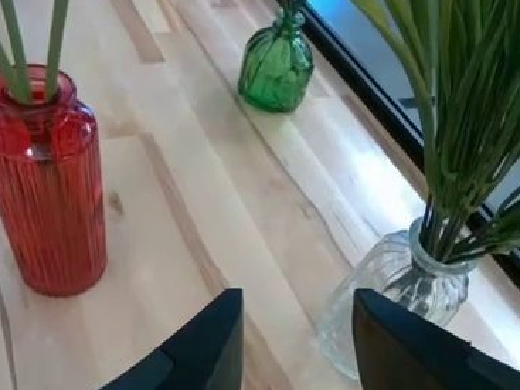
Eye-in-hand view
**Of the statements the red vase at [38, 136] is nearer or the green vase at [275, 73] is nearer, regarding closeness to the lens, which one is an error?**
The green vase is nearer.

**Suppose the red vase at [38, 136] gets flicked horizontally so it leaves the picture as soon as possible. Does it go right or left?**
Left.

**In a mirror-image copy of this picture, where would the green vase at [275, 73] be relative to the red vase at [38, 136]: left or right?**
Left.

